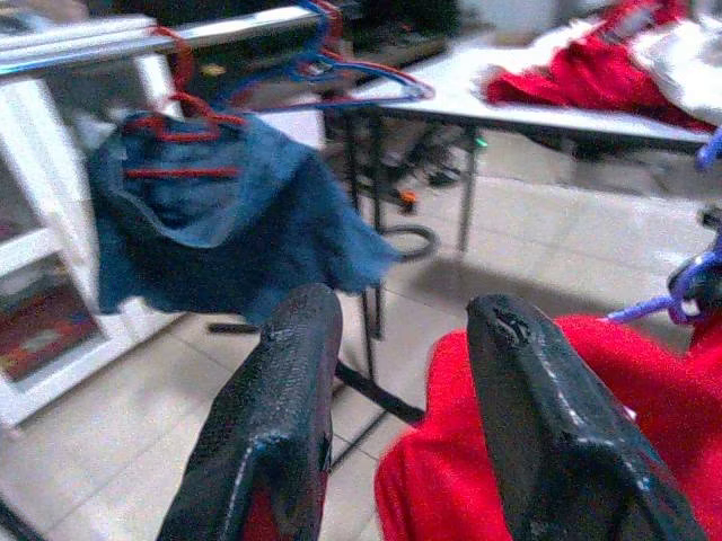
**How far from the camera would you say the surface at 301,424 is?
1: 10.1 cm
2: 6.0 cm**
2

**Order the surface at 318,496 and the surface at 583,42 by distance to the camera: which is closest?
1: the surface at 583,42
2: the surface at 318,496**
2

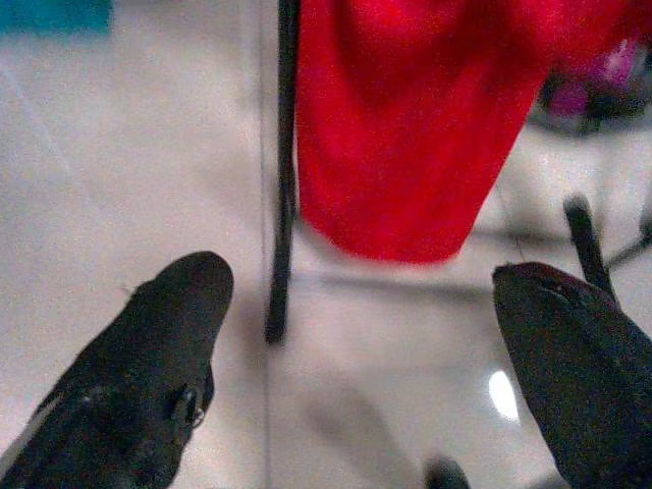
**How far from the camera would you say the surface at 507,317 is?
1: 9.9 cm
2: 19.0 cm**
1

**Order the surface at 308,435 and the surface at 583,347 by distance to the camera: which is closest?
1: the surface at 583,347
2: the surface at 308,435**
1

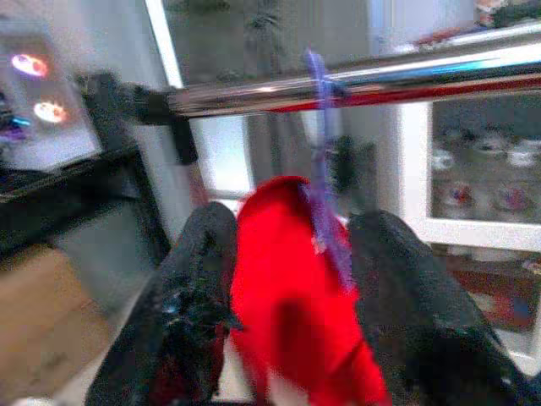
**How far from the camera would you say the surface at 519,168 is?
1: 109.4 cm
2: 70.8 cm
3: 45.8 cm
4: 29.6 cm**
2

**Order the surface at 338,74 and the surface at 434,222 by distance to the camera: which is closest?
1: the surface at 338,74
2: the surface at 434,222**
1

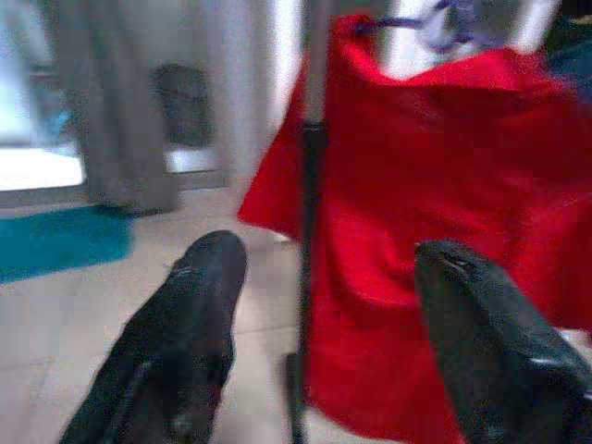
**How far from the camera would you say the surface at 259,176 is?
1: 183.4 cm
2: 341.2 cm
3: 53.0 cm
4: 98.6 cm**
3

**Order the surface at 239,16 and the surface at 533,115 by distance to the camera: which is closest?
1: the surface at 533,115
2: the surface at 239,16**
1

